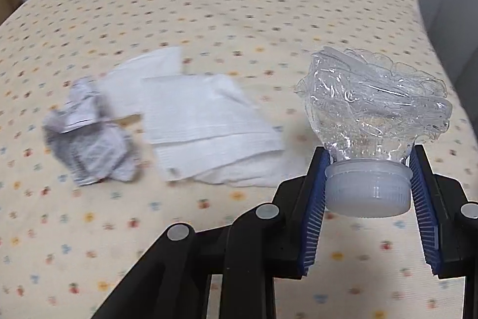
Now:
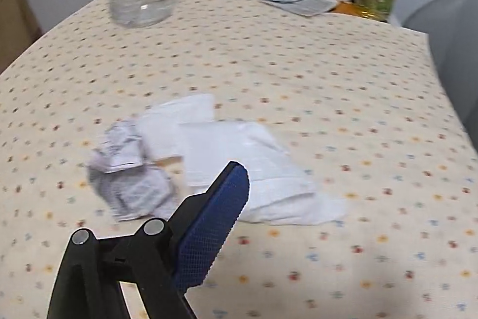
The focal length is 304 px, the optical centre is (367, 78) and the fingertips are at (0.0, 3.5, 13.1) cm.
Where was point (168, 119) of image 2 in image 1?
[133, 74]
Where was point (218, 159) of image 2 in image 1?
[181, 114]
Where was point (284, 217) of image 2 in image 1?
[248, 177]
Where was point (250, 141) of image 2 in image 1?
[216, 94]
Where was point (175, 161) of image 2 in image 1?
[137, 120]
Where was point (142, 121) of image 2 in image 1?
[107, 78]
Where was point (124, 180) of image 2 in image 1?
[80, 140]
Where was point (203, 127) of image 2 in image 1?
[167, 81]
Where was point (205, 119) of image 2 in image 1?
[171, 73]
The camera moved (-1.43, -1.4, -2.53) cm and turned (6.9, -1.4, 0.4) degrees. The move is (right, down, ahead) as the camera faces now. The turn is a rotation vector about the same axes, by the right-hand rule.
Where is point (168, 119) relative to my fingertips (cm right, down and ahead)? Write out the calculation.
In image 1: (133, 74)
Lens distortion: too large to triangulate
Depth by eye ≈ 22.9 cm
Right of the camera ≈ -17.9 cm
Down from the camera ≈ 3.6 cm
Offset = (right, down, depth) - fingertips = (-17.9, 3.6, 22.9) - (0.0, 3.5, 13.1) = (-17.9, 0.1, 9.8) cm
Would closing now pinch that exact spot? no
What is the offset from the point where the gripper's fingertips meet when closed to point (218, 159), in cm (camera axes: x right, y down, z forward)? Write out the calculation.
In image 1: (181, 114)
Lens distortion: too large to triangulate
Depth by eye ≈ 21.5 cm
Right of the camera ≈ -11.8 cm
Down from the camera ≈ 6.4 cm
Offset = (right, down, depth) - fingertips = (-11.8, 6.4, 21.5) - (0.0, 3.5, 13.1) = (-11.8, 2.9, 8.4) cm
Would closing now pinch that exact spot? no
